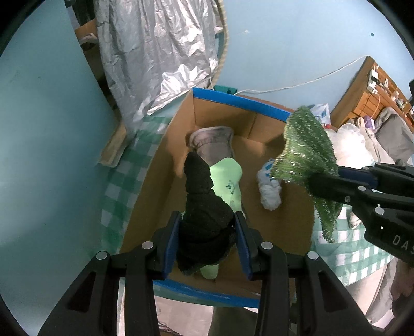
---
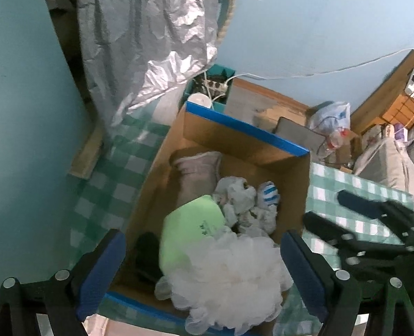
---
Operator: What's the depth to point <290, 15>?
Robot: 84.7 centimeters
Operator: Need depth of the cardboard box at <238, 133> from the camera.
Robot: 34.5 centimeters
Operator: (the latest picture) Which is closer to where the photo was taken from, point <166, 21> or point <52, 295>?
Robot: point <52, 295>
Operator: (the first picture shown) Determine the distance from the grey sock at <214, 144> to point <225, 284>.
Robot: 22.4 centimeters
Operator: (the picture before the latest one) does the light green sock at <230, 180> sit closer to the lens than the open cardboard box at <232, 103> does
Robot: yes
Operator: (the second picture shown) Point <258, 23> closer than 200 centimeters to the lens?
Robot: yes
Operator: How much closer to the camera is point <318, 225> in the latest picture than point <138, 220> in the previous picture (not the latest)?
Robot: 3.9 centimeters
